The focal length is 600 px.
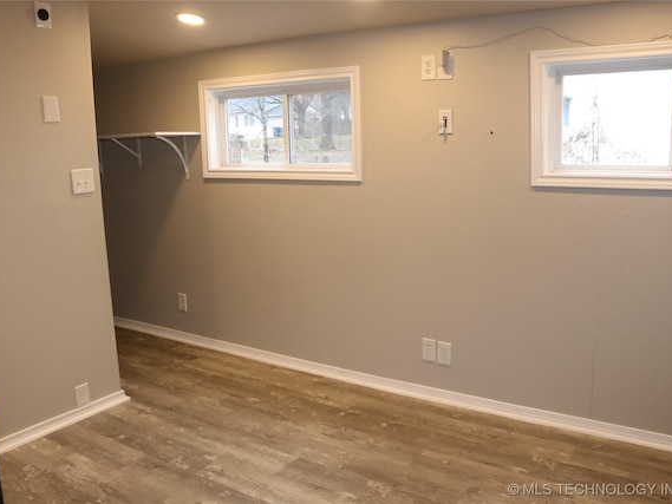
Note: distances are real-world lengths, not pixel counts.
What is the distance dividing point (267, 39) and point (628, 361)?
2.60 meters

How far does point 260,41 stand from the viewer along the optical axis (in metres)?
3.58

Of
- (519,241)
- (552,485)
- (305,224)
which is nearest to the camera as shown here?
(552,485)

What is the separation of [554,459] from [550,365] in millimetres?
490

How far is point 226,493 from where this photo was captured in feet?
8.02

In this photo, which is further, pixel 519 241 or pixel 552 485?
pixel 519 241

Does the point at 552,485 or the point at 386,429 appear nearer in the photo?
the point at 552,485

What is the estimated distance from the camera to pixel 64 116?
292 centimetres

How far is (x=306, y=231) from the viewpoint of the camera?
365cm

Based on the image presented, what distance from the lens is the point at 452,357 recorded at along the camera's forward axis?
10.6ft

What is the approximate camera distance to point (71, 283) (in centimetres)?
303

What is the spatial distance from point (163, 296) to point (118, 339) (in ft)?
1.46

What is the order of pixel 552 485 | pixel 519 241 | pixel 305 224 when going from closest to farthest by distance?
pixel 552 485 < pixel 519 241 < pixel 305 224

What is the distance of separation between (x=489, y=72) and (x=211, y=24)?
1434 millimetres

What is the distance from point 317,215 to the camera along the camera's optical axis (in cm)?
358

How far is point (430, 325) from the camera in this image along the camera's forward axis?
10.8 ft

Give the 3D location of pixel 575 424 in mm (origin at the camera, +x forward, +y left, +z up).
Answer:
(2924, -1176, -845)

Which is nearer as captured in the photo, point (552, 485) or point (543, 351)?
point (552, 485)

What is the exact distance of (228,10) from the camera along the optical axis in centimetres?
282

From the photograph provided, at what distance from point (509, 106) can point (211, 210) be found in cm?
210

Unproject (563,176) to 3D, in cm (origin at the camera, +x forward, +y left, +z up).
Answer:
(280, -107, 35)

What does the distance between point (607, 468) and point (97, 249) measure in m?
2.64

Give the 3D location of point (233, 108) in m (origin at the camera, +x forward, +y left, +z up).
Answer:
(4.04, 0.69, 0.97)
